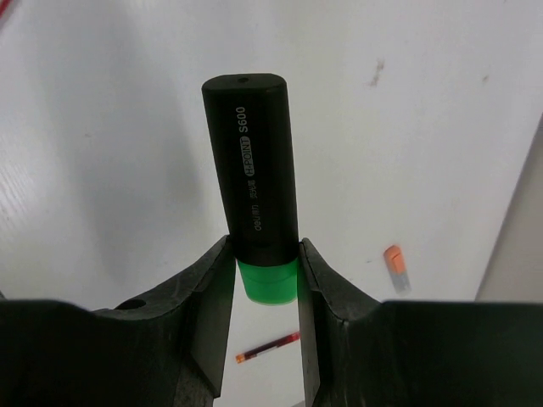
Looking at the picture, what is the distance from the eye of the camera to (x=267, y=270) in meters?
0.10

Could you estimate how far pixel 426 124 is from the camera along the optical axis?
399 mm

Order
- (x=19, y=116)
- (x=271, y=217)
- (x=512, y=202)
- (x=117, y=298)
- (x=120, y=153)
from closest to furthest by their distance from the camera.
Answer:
(x=271, y=217) < (x=19, y=116) < (x=120, y=153) < (x=117, y=298) < (x=512, y=202)

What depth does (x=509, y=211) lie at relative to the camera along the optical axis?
0.58 metres

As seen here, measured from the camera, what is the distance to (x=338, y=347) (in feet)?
0.10

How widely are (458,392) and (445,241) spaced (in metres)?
0.58

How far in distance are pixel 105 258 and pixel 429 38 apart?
39.2 centimetres

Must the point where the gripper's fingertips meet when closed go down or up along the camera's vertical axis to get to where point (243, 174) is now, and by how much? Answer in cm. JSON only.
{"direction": "up", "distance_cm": 2.7}

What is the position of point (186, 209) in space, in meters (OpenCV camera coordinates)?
(-0.090, 0.009, 0.323)

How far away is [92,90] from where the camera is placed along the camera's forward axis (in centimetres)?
24.5

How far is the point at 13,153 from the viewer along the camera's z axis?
24.3cm

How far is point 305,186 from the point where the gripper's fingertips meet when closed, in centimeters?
22.6

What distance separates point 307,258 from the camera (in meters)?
0.12

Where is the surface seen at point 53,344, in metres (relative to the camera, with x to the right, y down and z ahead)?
(-0.022, 0.014, 0.031)

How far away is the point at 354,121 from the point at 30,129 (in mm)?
287

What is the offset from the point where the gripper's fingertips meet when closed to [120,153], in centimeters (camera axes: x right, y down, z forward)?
(-12.6, -5.8, 12.5)

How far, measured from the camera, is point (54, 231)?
0.926 ft

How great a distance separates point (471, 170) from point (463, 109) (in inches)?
4.18

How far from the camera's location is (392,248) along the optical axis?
1.591ft

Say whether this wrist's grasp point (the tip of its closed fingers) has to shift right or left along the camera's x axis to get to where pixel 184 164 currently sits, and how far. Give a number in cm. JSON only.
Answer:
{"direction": "left", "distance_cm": 8.0}

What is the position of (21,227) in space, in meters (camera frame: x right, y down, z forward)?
(-0.211, 0.022, 0.270)

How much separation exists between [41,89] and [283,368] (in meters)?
0.28

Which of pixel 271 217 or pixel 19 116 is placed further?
pixel 19 116

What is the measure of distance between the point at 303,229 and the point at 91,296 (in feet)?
0.77

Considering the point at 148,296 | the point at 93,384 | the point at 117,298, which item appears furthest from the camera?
the point at 117,298

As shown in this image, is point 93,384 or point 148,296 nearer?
point 93,384

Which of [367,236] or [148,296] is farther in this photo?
[367,236]
